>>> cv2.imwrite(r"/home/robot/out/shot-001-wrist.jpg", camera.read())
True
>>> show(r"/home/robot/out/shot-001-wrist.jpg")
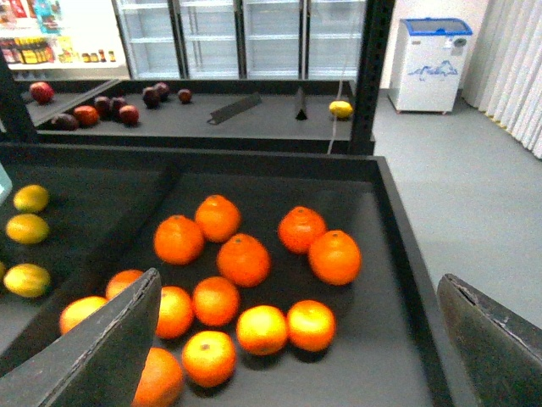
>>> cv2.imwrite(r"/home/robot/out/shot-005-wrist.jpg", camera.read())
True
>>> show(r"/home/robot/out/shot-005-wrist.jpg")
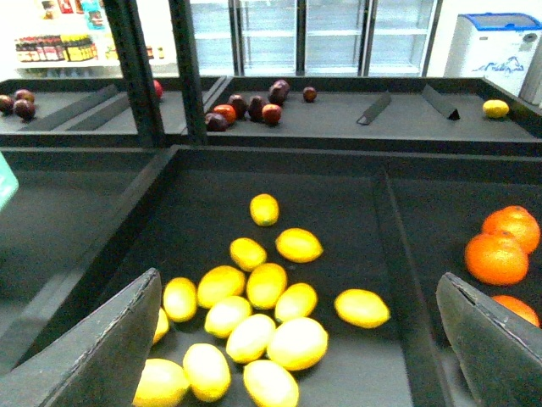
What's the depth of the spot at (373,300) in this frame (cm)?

52.6 cm

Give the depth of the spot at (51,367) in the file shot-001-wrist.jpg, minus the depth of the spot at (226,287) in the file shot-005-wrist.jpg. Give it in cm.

-49.1 cm

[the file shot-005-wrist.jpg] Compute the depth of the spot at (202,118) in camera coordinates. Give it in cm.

96.6 cm

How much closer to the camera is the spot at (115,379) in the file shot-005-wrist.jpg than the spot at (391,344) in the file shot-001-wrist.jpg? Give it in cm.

43.7 cm

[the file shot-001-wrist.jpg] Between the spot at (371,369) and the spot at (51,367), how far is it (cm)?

50.1 cm

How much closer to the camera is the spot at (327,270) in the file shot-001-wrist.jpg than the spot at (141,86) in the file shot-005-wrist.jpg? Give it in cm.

31.1 cm

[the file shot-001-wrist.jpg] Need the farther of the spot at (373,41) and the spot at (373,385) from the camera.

The spot at (373,41)

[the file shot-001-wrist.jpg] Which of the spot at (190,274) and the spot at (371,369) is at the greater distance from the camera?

The spot at (190,274)

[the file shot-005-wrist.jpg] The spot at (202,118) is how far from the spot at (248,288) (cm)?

58.6 cm

